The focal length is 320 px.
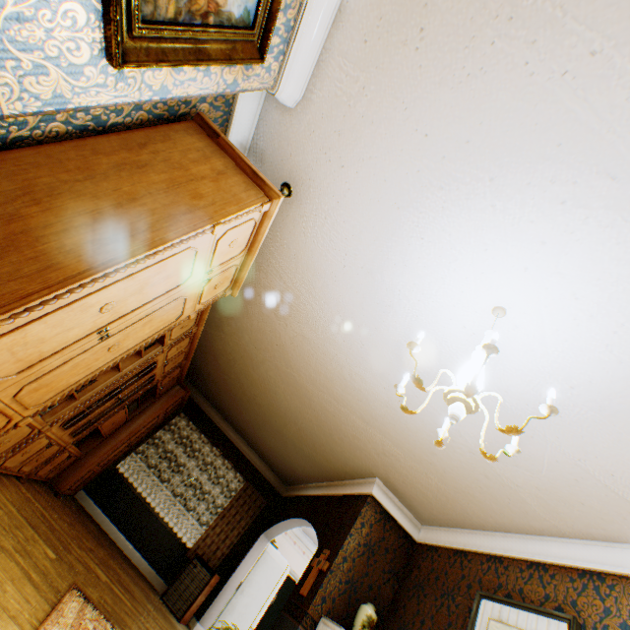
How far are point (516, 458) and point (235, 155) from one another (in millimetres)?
3847

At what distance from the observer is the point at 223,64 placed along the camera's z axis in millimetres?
1825

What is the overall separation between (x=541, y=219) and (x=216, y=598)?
867 cm

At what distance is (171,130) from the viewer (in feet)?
7.45

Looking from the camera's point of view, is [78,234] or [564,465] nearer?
[78,234]

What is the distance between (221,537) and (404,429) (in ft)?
19.4

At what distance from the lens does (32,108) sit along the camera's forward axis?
54.2 inches

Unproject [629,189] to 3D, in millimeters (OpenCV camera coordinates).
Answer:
(1722, -687, 1725)

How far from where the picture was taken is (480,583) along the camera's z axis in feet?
12.5

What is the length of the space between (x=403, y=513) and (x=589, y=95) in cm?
558

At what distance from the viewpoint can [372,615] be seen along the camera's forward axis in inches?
157

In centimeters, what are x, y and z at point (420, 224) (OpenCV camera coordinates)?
(84, -72, 251)

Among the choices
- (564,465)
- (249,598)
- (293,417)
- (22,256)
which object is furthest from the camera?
(249,598)

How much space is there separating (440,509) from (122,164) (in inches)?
215

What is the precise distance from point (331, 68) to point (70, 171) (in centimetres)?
187

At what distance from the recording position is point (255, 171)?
237 cm

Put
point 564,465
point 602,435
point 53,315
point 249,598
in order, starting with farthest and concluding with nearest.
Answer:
point 249,598
point 564,465
point 602,435
point 53,315

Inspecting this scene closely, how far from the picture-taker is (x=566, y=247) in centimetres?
203

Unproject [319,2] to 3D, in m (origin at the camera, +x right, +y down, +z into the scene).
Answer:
(0.03, -2.00, 2.01)

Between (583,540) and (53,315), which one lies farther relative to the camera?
(583,540)

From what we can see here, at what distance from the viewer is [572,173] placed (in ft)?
5.99

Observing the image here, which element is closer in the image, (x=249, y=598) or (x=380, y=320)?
(x=380, y=320)

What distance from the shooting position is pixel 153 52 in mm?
1522
